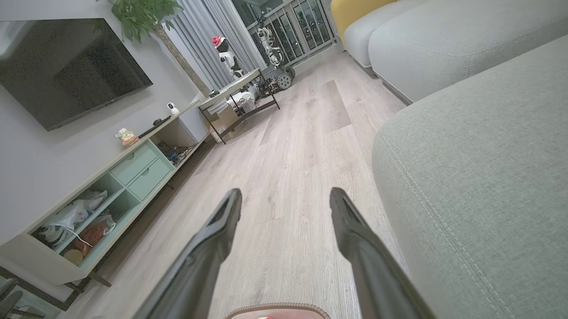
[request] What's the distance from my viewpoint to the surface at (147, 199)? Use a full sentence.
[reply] The surface at (147, 199) sits 1.59 m from the camera.
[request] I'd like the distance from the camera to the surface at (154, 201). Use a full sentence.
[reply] The camera is separated from the surface at (154, 201) by 2.07 m.
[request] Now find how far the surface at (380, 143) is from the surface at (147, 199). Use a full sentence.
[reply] The direct distance between the surface at (147, 199) and the surface at (380, 143) works out to 1.67 m.
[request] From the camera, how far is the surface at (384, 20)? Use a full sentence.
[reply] The camera's distance to the surface at (384, 20) comes out to 1.51 m.
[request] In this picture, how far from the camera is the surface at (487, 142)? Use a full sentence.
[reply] The depth of the surface at (487, 142) is 0.29 m.
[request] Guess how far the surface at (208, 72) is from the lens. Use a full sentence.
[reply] From the look of it, the surface at (208, 72) is 3.48 m from the camera.
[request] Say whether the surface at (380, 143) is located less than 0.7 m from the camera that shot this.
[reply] yes
